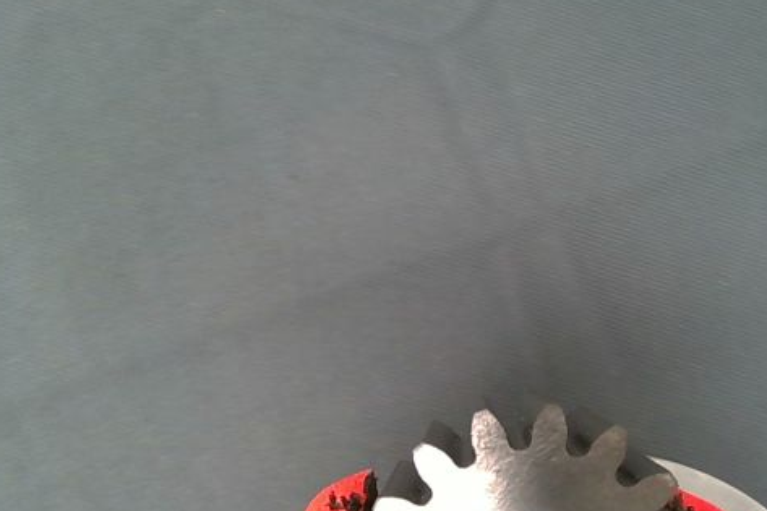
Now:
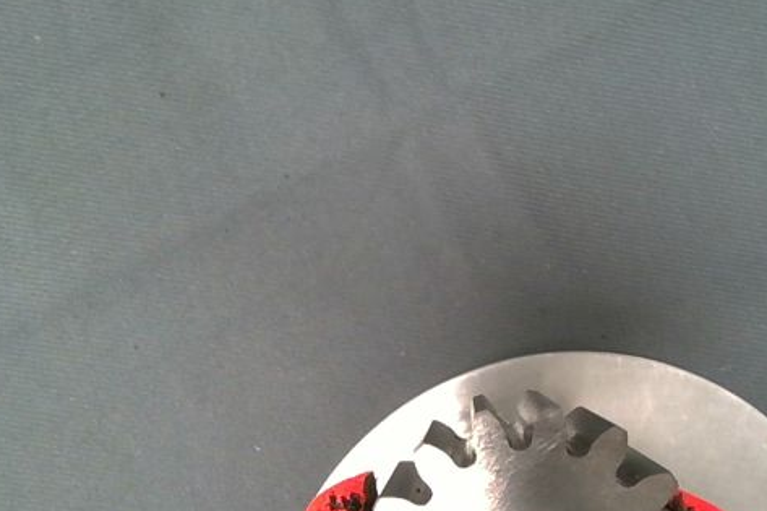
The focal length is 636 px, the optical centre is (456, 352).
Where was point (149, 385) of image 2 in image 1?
[241, 433]
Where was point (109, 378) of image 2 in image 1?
[206, 422]
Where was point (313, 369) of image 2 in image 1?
[391, 437]
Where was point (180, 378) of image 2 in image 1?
[270, 430]
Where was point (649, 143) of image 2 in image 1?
[715, 274]
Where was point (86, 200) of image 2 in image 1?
[211, 260]
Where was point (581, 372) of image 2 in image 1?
hidden
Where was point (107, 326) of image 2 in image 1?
[212, 375]
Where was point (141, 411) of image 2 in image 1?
[230, 455]
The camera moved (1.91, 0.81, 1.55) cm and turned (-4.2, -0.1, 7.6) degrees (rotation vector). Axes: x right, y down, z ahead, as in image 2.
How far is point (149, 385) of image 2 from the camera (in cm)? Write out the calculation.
Match in image 1: (241, 433)
Lens distortion: small
Without the rotation = (241, 433) rotated by (4.2, 0.1, -7.6) degrees = (253, 413)
Shift in x = 253 − 149 = 104 px
Pixels from centre = 253 − 456 = -203 px
Depth = (focal length × move right − pixels from centre × move ahead) / shift = (636 × 1.91 − (-203) × 1.55) / 104 = (1214.76 − (-314.65)) / 104 = 1529.41 / 104 = 14.7 cm
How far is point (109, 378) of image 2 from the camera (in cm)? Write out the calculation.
Match in image 1: (206, 422)
Lens distortion: small
Without the rotation = (206, 422) rotated by (4.2, 0.1, -7.6) degrees = (217, 407)
Shift in x = 217 − 109 = 108 px
Pixels from centre = 217 − 456 = -239 px
Depth = (focal length × move right − pixels from centre × move ahead) / shift = (636 × 1.91 − (-239) × 1.55) / 108 = (1214.76 − (-370.45)) / 108 = 1585.21 / 108 = 14.7 cm
